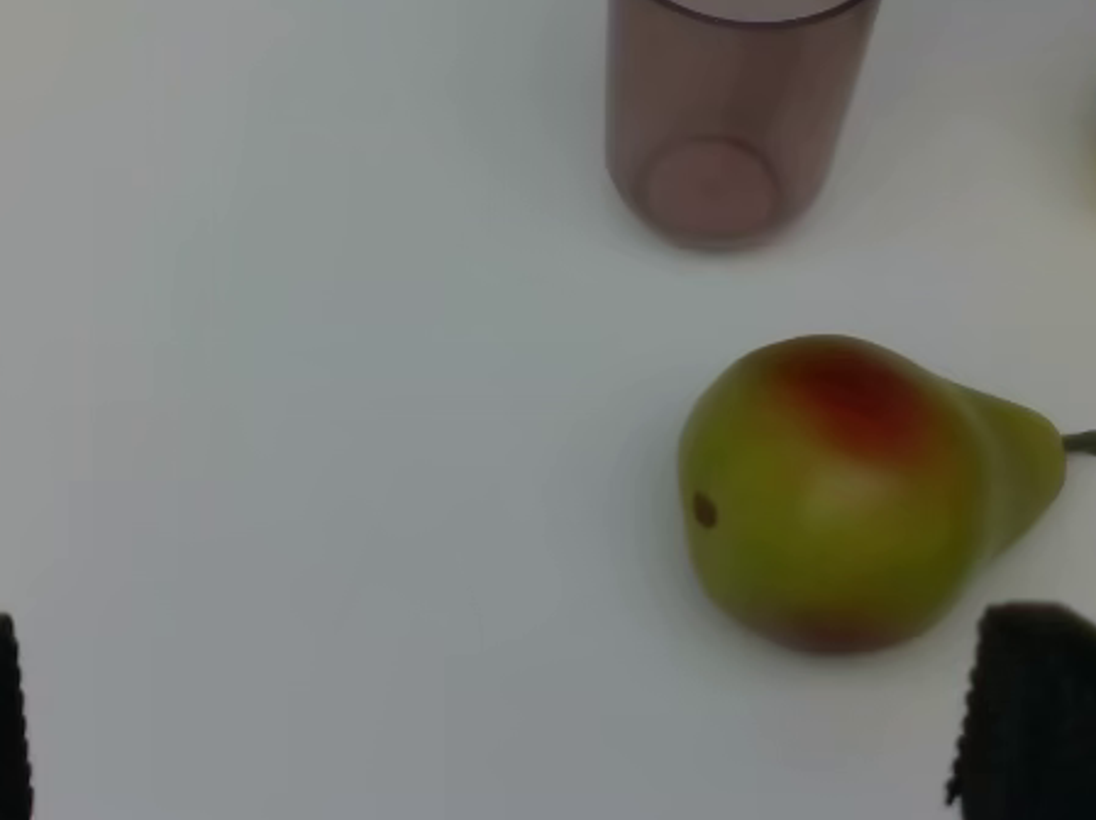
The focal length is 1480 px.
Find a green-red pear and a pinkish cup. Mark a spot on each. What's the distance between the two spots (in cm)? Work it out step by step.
Green-red pear: pixel (855, 484), depth ~ 27.6 cm
Pinkish cup: pixel (745, 30), depth ~ 29.7 cm
Offset across the image ~ 8.9 cm
Depth offset = 29.7 - 27.6 = 2.1 cm
Total distance = sqrt(offset across the image**2 + depth offset**2) = sqrt(8.9**2 + 2.1**2) = 9.1 cm
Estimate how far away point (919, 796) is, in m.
0.299
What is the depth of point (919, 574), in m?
0.277
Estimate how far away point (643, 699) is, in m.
0.311
